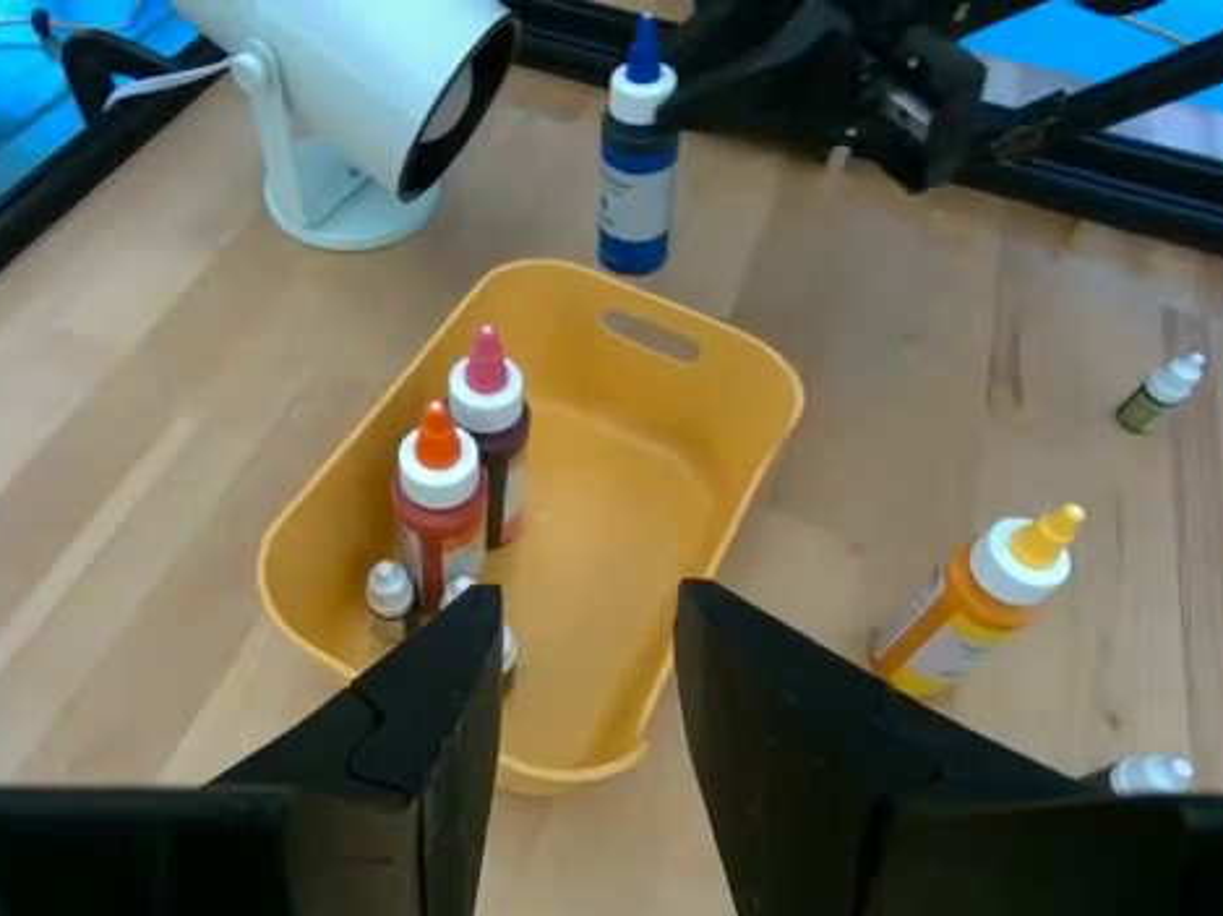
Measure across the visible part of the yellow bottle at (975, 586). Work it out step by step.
True span ≈ 3.2 cm
Endpoints: (953, 558), (1013, 634)
Span in pixels = √((1013 - 953)² + (634 - 558)²) = 97 px
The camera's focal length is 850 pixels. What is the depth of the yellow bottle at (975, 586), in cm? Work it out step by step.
Depth = focal length · true span / span in pixels = 850 · 3.2 / 97 = 28.0 cm
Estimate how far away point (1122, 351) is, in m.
0.476
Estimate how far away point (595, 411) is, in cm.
41.9
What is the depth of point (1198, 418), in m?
0.449
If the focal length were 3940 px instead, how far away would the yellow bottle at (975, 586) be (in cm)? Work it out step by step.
Depth = focal length · true span / span in pixels = 3940 · 3.2 / 97 = 130.0 cm
